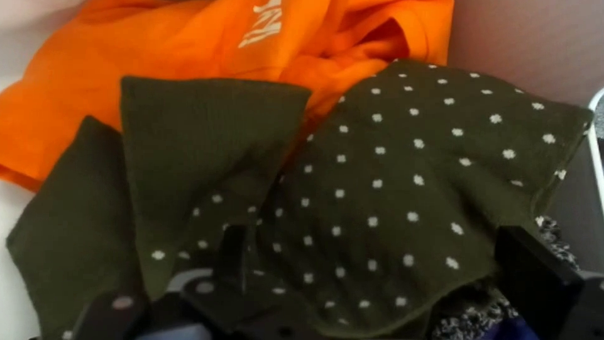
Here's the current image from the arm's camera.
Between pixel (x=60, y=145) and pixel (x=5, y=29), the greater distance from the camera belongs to pixel (x=5, y=29).
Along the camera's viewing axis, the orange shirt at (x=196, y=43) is 7.7 inches out.
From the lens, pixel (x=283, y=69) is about 7.4 inches away.
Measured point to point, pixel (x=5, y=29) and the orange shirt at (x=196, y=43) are 4.3 inches apart.
